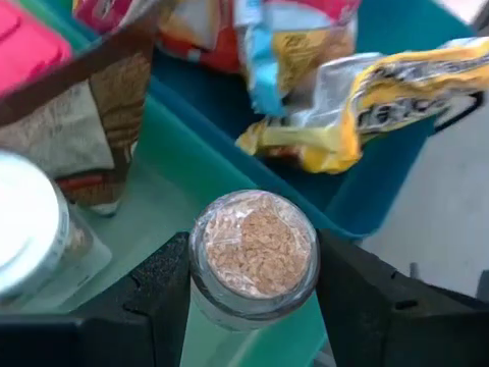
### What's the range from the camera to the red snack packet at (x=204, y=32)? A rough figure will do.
22 cm

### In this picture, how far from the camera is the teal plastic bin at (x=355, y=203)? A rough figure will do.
20 cm

